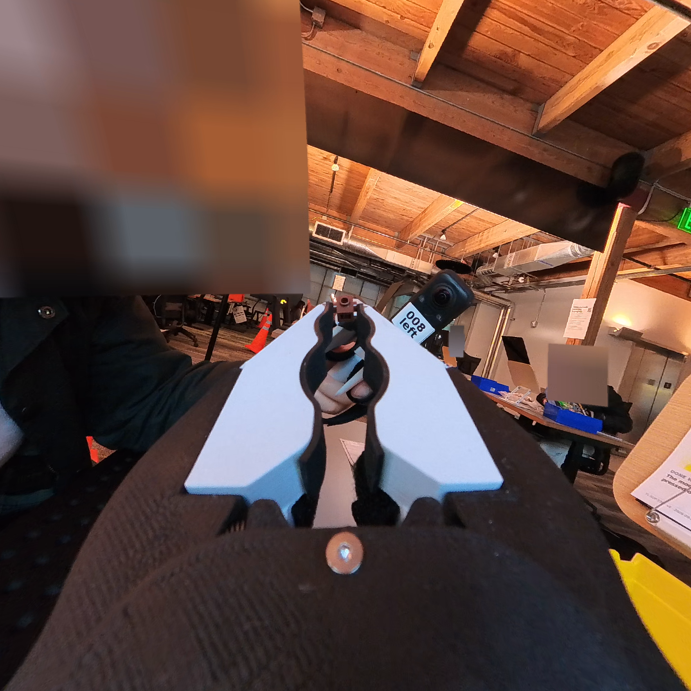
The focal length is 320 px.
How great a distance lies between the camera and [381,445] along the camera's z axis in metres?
0.073

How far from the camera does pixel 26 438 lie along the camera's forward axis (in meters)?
0.319

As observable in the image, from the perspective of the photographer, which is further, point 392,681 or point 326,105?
point 326,105

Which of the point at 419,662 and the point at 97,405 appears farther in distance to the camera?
the point at 97,405

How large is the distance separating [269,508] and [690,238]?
5056mm

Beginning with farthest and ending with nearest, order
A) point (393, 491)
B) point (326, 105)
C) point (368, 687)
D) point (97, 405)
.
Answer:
point (326, 105), point (97, 405), point (393, 491), point (368, 687)

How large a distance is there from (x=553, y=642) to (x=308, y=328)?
0.094m

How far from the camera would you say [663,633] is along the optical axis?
0.299 m

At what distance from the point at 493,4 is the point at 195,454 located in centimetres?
342.3

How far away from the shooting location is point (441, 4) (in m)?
2.258

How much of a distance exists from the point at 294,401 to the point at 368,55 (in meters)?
3.632

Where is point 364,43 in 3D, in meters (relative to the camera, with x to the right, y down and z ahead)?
(0.170, -2.627, 2.636)

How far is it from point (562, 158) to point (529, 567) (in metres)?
4.037

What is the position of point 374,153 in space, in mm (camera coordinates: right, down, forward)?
(271, -1773, 2840)

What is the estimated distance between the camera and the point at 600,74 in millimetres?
2220

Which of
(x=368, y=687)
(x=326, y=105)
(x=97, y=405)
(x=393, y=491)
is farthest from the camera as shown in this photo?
(x=326, y=105)

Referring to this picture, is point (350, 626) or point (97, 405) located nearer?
point (350, 626)

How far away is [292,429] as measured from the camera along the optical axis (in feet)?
0.252

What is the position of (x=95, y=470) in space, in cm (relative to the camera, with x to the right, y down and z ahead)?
(-26.9, 13.4, 34.9)

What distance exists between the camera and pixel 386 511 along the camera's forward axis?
0.431 meters

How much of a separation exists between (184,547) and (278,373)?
0.153 ft

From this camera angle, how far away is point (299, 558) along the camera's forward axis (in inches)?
2.01

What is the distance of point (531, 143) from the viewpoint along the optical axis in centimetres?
291.0
